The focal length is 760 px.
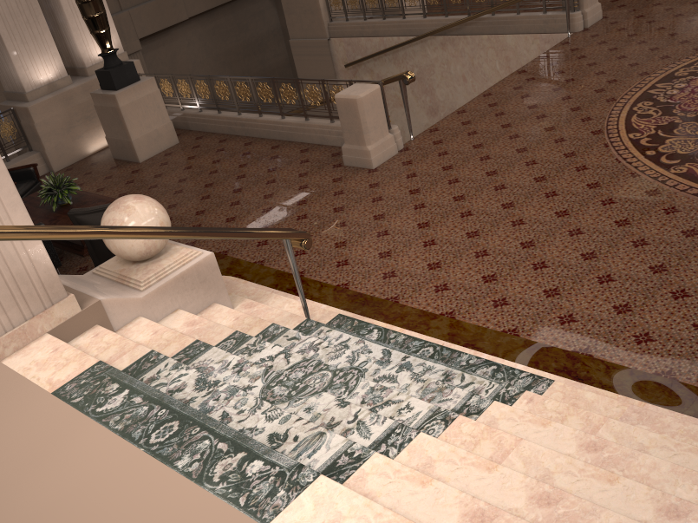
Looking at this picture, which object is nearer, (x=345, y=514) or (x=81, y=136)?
(x=345, y=514)

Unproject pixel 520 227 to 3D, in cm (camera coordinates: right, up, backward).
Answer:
(148, 28, -666)

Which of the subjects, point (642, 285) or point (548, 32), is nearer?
point (642, 285)

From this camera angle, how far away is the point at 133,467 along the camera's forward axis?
11.2 feet

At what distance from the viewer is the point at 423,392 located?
4279mm

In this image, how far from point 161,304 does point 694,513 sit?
3.65 metres

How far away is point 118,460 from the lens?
3.49m

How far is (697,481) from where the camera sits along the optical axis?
3.35 metres

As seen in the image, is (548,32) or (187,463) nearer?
(187,463)

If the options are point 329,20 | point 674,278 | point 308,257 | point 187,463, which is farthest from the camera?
point 329,20

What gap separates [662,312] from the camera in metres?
5.20

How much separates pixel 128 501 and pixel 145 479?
0.45ft

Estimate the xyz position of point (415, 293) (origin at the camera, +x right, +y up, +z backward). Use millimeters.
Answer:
(529, -258, -6085)

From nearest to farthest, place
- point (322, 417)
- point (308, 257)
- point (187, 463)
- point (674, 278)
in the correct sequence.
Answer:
point (187, 463) → point (322, 417) → point (674, 278) → point (308, 257)

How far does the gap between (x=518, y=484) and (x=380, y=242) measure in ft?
13.0

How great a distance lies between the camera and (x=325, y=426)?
3.81 m

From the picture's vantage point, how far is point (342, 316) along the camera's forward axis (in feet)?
18.8

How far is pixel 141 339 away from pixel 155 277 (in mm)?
594

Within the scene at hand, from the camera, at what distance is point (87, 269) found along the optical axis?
25.8 ft

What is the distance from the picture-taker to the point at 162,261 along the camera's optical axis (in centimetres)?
556

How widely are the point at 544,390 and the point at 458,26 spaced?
365 inches

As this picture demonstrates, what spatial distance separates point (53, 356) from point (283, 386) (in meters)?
1.44

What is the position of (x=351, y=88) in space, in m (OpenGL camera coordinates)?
(0.02, 1.88, -8.51)
